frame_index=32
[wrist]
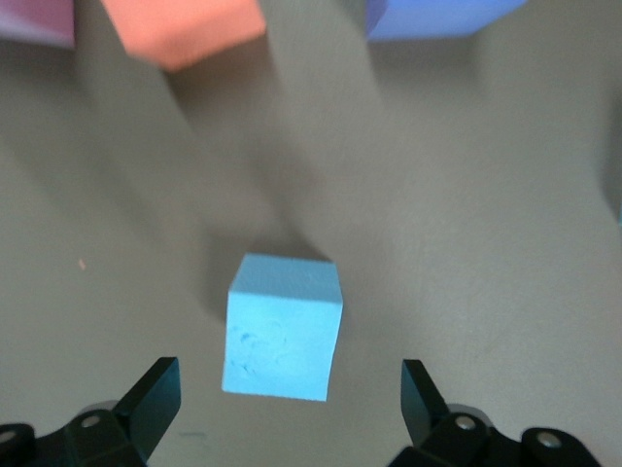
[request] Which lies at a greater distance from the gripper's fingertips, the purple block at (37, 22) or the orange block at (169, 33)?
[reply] the purple block
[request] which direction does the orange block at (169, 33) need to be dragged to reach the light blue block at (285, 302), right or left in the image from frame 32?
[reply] right
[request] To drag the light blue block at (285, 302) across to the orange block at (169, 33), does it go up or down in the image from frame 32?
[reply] up
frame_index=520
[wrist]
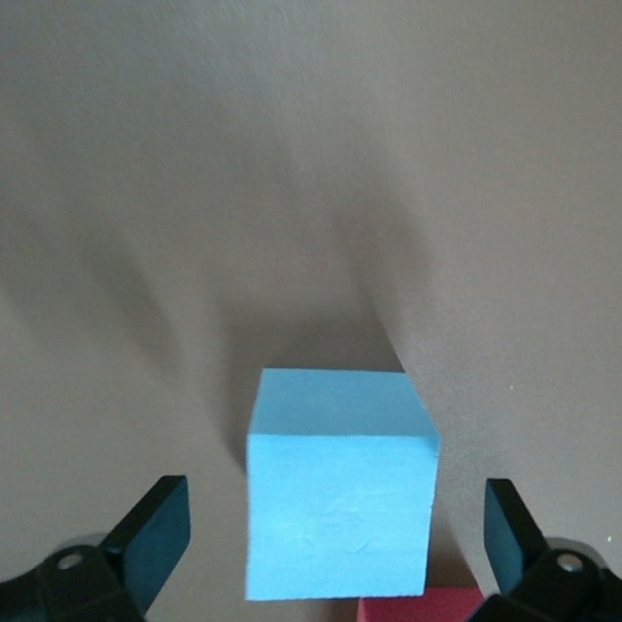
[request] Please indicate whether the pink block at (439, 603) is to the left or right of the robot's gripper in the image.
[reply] right
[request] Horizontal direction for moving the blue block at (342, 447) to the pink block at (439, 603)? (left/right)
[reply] right
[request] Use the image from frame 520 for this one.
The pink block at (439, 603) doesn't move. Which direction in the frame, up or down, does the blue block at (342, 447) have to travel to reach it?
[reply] down
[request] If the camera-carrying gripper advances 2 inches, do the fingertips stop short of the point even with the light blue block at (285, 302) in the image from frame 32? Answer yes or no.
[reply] no
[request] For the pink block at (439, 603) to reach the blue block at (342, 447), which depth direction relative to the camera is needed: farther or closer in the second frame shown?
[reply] closer
